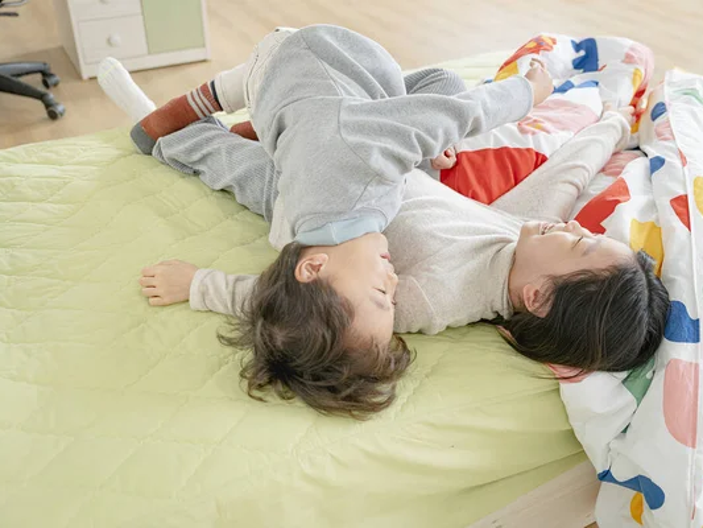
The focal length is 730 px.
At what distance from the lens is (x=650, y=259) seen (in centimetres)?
130

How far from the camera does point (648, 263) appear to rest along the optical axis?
127 centimetres

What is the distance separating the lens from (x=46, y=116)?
9.26 ft

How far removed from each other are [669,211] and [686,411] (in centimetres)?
41

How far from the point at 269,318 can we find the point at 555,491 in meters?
0.60

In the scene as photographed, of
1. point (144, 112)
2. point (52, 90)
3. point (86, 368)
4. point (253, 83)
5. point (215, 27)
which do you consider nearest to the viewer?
point (86, 368)

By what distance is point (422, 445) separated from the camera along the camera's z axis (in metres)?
1.15

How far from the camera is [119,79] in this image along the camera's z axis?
1.95 m

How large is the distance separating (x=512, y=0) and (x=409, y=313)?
3.20m

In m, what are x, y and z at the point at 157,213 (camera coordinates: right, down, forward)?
(-0.41, -0.11, 1.57)

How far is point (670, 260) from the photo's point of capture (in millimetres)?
1312

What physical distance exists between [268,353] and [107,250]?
1.61 feet

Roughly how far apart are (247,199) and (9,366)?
597mm

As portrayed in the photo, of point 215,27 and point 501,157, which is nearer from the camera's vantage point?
point 501,157

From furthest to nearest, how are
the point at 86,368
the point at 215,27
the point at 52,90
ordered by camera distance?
the point at 215,27 → the point at 52,90 → the point at 86,368

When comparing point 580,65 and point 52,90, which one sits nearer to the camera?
point 580,65

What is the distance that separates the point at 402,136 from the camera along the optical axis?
1.30m

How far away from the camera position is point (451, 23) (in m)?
3.72

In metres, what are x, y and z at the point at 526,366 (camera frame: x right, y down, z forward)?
(0.30, 0.18, 1.27)

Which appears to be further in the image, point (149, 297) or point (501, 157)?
point (501, 157)

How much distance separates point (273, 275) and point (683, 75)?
1.26m

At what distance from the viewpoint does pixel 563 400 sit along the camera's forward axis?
1.23 metres

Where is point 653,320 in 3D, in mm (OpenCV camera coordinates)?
(502, 93, 1219)
